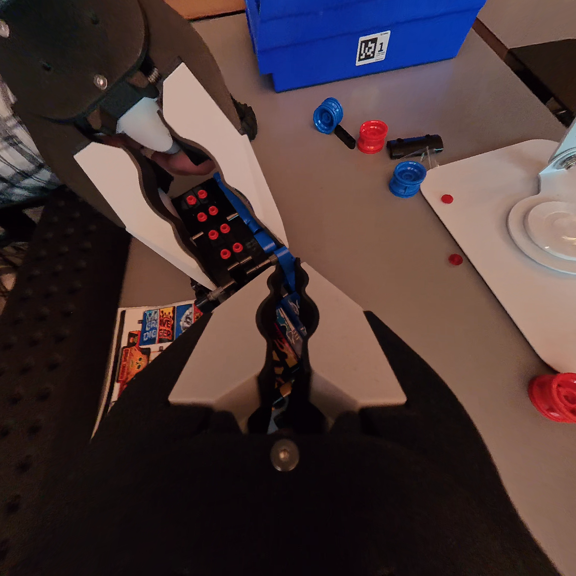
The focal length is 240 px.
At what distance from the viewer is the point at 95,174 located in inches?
4.91

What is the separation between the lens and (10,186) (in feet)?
0.827

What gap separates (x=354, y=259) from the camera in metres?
0.231

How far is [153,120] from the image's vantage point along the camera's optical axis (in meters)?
0.139

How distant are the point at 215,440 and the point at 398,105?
41.4 cm

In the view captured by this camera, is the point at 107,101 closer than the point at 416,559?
No

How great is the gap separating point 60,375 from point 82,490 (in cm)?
19.5

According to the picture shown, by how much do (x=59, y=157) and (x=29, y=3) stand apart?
5.9 centimetres

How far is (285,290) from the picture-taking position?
0.492 feet

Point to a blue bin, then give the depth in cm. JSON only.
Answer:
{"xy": [358, 40], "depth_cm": 30.9}

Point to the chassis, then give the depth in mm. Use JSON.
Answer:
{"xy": [215, 230], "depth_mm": 148}

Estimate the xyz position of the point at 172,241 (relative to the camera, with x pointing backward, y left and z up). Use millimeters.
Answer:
(-135, 65, 26)

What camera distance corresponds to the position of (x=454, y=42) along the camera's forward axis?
33.0cm

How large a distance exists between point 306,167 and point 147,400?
287 mm

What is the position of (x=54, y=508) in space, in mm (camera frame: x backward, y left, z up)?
(-156, 151, -142)

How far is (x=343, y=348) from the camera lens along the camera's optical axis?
0.079 metres

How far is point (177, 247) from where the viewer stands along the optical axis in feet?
0.446

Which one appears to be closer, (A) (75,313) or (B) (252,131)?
(A) (75,313)

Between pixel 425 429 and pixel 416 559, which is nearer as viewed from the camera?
pixel 416 559
